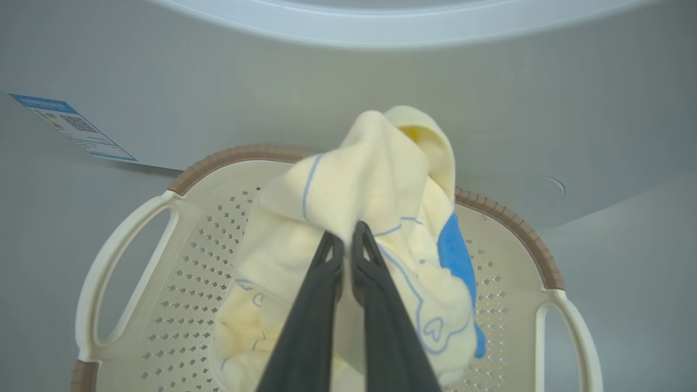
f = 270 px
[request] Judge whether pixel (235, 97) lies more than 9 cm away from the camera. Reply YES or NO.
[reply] YES
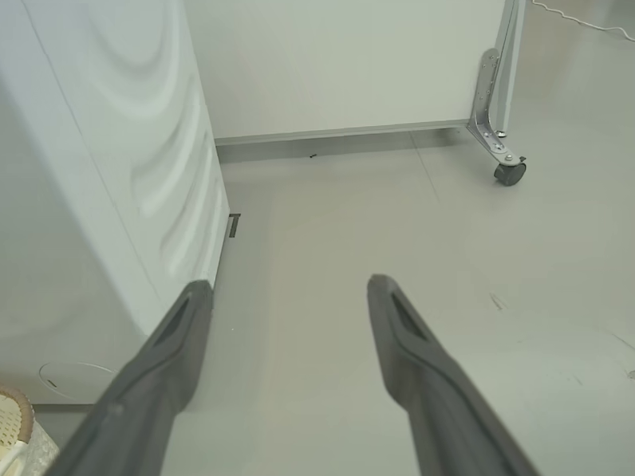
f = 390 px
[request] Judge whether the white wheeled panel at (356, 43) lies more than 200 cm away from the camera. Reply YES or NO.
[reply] NO
